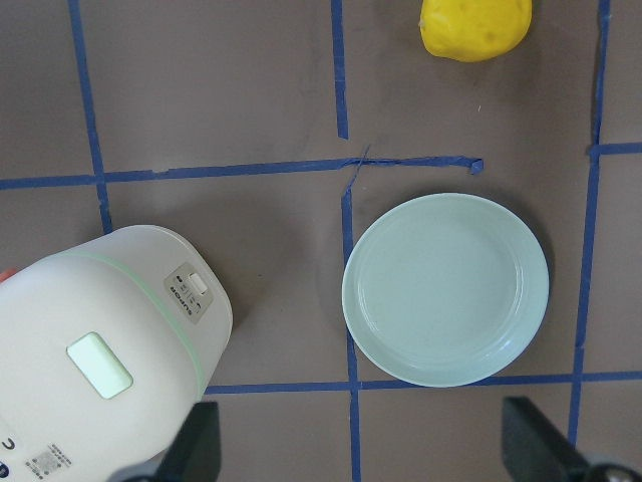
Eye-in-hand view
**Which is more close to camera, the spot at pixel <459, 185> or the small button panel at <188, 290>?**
small button panel at <188, 290>

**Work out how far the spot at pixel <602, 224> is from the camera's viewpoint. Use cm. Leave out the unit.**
45.8

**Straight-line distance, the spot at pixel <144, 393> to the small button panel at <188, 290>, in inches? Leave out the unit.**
3.8

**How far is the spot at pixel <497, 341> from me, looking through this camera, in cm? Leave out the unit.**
47.9

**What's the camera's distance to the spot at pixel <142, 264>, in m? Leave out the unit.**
0.352

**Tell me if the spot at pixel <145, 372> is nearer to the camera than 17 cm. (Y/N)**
N

